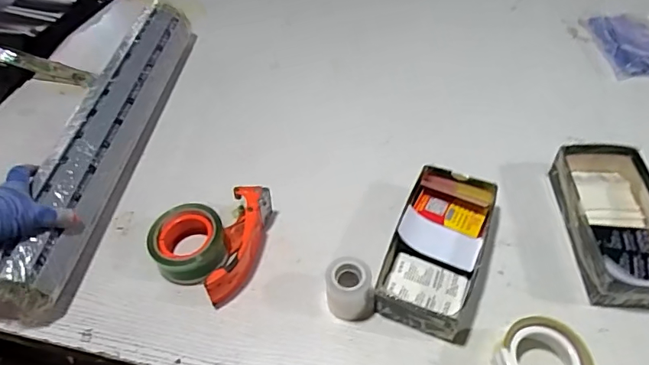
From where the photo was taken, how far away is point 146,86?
0.762 metres

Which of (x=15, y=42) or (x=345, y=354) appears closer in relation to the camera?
(x=345, y=354)

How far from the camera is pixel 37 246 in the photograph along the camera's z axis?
0.554m

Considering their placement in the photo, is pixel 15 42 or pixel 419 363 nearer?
pixel 419 363

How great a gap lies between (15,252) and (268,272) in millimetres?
297

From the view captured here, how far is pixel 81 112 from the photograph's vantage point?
686 millimetres

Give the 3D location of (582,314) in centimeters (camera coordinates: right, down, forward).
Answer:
(30.5, 15.6, 55.4)

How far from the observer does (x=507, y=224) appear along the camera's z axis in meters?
0.648

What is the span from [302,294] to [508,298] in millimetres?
254

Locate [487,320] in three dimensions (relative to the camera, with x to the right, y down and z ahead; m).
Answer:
(0.194, 0.164, 0.558)

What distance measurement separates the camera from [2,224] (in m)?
0.526

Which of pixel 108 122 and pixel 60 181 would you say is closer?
pixel 60 181

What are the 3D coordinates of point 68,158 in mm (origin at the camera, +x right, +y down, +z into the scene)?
(-356, -34, 646)

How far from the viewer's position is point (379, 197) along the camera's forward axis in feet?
2.237

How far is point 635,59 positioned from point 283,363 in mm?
785

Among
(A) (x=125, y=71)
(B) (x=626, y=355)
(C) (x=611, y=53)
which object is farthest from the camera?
(C) (x=611, y=53)

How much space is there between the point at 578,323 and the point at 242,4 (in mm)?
993

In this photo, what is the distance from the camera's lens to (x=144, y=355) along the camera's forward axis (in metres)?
0.549

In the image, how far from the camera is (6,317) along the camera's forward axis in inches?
22.73

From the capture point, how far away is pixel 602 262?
0.541 metres

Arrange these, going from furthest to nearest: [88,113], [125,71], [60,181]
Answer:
[125,71] > [88,113] > [60,181]

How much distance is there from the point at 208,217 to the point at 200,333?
0.147 m

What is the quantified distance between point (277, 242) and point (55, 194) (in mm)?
293
